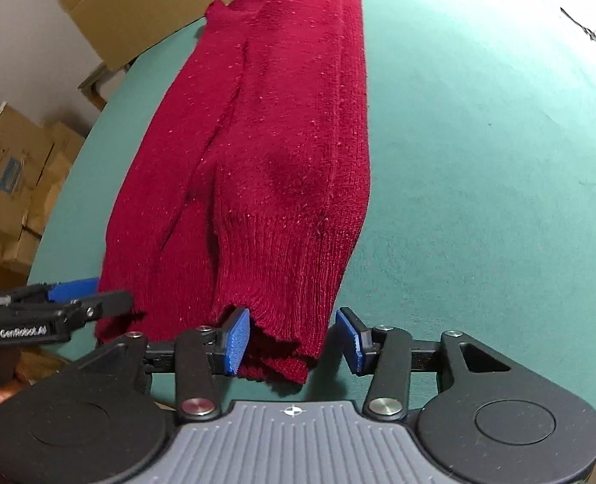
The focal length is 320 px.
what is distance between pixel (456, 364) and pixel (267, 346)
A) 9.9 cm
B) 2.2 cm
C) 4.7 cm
A) 9.9 cm
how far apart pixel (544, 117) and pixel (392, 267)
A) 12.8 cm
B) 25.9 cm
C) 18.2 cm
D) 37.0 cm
C) 18.2 cm
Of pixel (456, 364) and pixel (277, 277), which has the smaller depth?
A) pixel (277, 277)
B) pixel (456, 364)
B) pixel (456, 364)
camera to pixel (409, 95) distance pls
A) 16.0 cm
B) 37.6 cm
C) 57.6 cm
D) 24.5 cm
D) 24.5 cm
